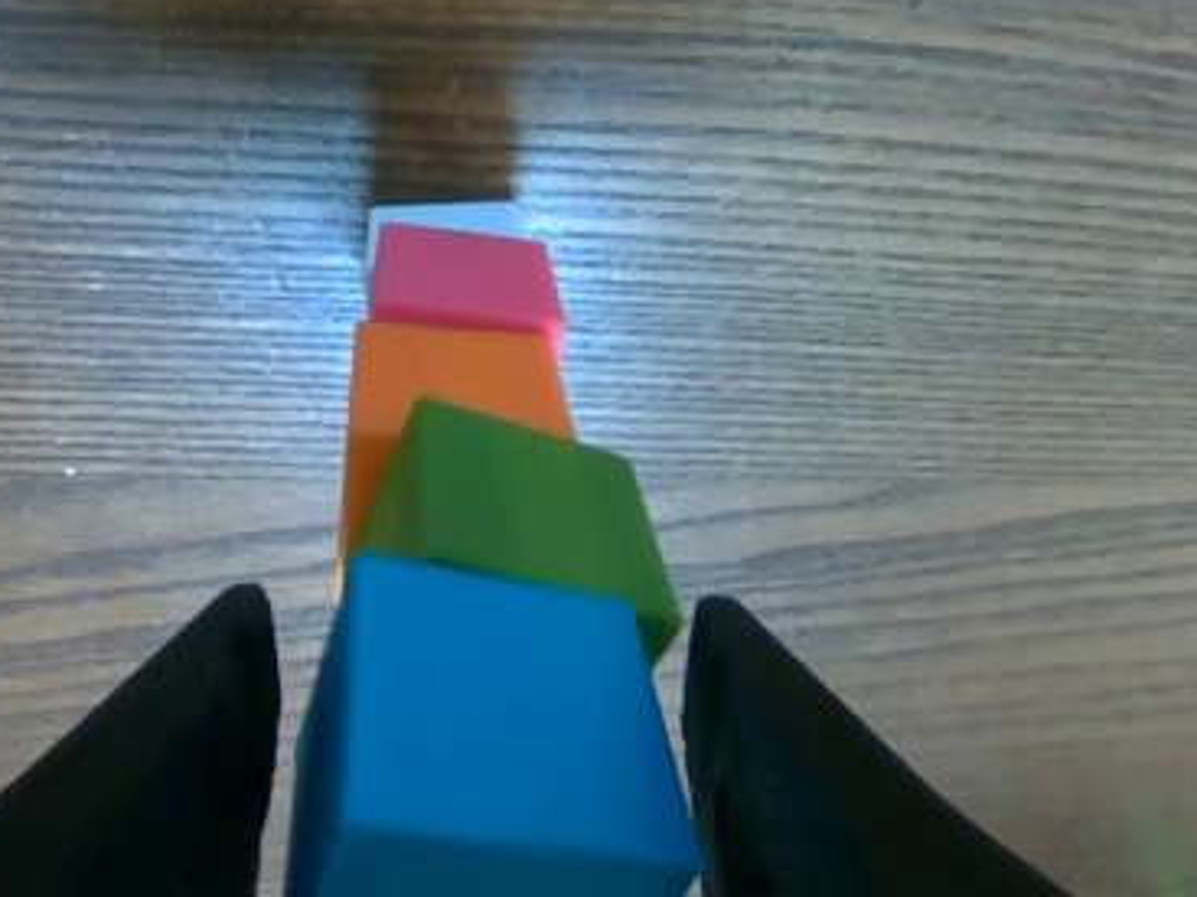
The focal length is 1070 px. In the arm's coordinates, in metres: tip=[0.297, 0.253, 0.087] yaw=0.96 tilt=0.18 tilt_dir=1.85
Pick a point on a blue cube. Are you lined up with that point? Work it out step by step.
Blue cube: pixel (490, 784)
Spot straight below the gripper: (456, 236)
Gap right in the picture: about -0.001 m
Gap up in the picture: about 0.008 m (measured parallel to the ground, though from here the point appears below the landing spot)
Picture right, in the arm's axes = (cos(yaw), sin(yaw)) = (cos(0.96), sin(0.96)) = (0.574, 0.819)
Picture up, in the arm's axes = (-sin(yaw), cos(yaw)) = (-0.819, 0.574)
Move = gap right * picture right + gap up * picture up = -0.001 * (0.574, 0.819) + 0.008 * (-0.819, 0.574) = (-0.007, 0.004) m
Goal = tip + move = (0.297, 0.253) + (-0.007, 0.004) = (0.290, 0.257) m
Length of the move = sqrt((-0.007)^2 + 0.004^2) = 0.008 m
Lined up (within 0.02 m)? 0.008 < 0.02, so yes
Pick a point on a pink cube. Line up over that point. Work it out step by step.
Pink cube: pixel (461, 278)
Spot straight below the gripper: (456, 236)
Gap right in the picture: about 0.001 m
Gap up in the picture: about 0.008 m (measured parallel to the ground, though from here the point appears below the landing spot)
Picture right, in the arm's axes = (cos(yaw), sin(yaw)) = (cos(0.96), sin(0.96)) = (0.574, 0.819)
Picture up, in the arm's axes = (-sin(yaw), cos(yaw)) = (-0.819, 0.574)
Move = gap right * picture right + gap up * picture up = 0.001 * (0.574, 0.819) + 0.008 * (-0.819, 0.574) = (-0.006, 0.005) m
Goal = tip + move = (0.297, 0.253) + (-0.006, 0.005) = (0.291, 0.258) m
Length of the move = sqrt((-0.006)^2 + 0.005^2) = 0.008 m
Lined up before moving (within 0.02 m)? 0.008 < 0.02, so yes
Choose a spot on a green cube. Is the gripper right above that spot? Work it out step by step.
Green cube: pixel (513, 503)
Spot straight below the gripper: (456, 236)
Gap right in the picture: about 0.003 m
Gap up in the picture: about 0.010 m (measured parallel to the ground, though from here the point appears below the landing spot)
Picture right, in the arm's axes = (cos(yaw), sin(yaw)) = (cos(0.96), sin(0.96)) = (0.574, 0.819)
Picture up, in the arm's axes = (-sin(yaw), cos(yaw)) = (-0.819, 0.574)
Move = gap right * picture right + gap up * picture up = 0.003 * (0.574, 0.819) + 0.010 * (-0.819, 0.574) = (-0.006, 0.008) m
Goal = tip + move = (0.297, 0.253) + (-0.006, 0.008) = (0.291, 0.261) m
Length of the move = sqrt((-0.006)^2 + 0.008^2) = 0.010 m
Lined up (within 0.02 m)? 0.010 < 0.02, so yes
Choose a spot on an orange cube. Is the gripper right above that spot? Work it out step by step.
Orange cube: pixel (484, 370)
Spot straight below the gripper: (456, 236)
Gap right in the picture: about 0.002 m
Gap up in the picture: about 0.005 m (measured parallel to the ground, though from here the point appears below the landing spot)
Picture right, in the arm's axes = (cos(yaw), sin(yaw)) = (cos(0.96), sin(0.96)) = (0.574, 0.819)
Picture up, in the arm's axes = (-sin(yaw), cos(yaw)) = (-0.819, 0.574)
Move = gap right * picture right + gap up * picture up = 0.002 * (0.574, 0.819) + 0.005 * (-0.819, 0.574) = (-0.003, 0.005) m
Goal = tip + move = (0.297, 0.253) + (-0.003, 0.005) = (0.294, 0.258) m
Length of the move = sqrt((-0.003)^2 + 0.005^2) = 0.006 m
Lined up (within 0.02 m)? 0.006 < 0.02, so yes
